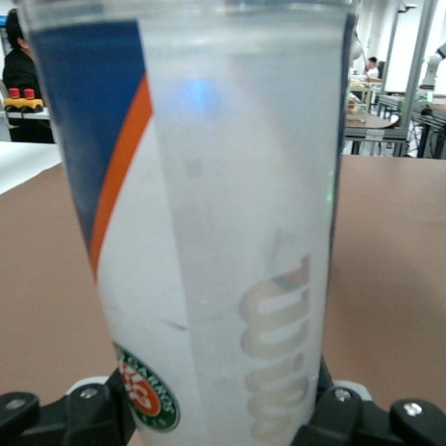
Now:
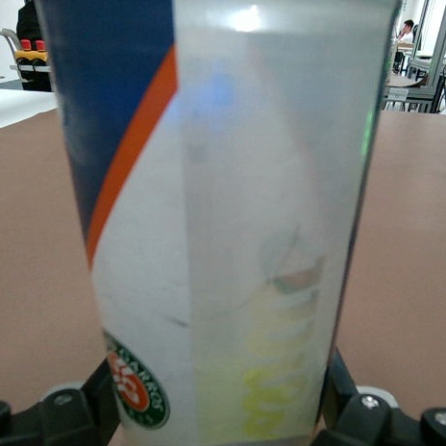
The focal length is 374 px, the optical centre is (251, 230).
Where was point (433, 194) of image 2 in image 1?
[426, 247]
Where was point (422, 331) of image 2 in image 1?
[441, 387]
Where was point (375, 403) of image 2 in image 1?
on the gripper
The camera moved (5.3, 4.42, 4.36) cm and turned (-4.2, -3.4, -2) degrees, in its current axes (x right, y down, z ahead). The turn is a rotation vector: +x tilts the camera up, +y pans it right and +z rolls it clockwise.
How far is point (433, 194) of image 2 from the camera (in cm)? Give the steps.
In image 1: (426, 247)
Lens distortion: small
Corrected for the turn = (426, 247) rotated by (4.2, 3.4, 2) degrees = (453, 226)
Shift in y = 226 - 194 = 32 px
Pixels from centre = 226 - 230 = -4 px
Depth = (focal length * move down - pixels from centre * move ahead) / shift = (374 * 4.42 - (-4) * 4.36) / 32 = (1653.08 - (-17.44)) / 32 = 1670.52 / 32 = 52.2 cm
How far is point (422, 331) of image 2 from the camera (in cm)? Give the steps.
In image 1: (441, 387)
Lens distortion: small
Corrected for the turn = (441, 387) rotated by (4.2, 3.4, 2) degrees = (459, 367)
Shift in x = 459 - 422 = 37 px
Pixels from centre = 459 - 251 = 208 px
Depth = (focal length * move right - pixels from centre * move ahead) / shift = (374 * 5.3 - 208 * 4.36) / 37 = (1982.2 - 906.88) / 37 = 1075.32 / 37 = 29.1 cm
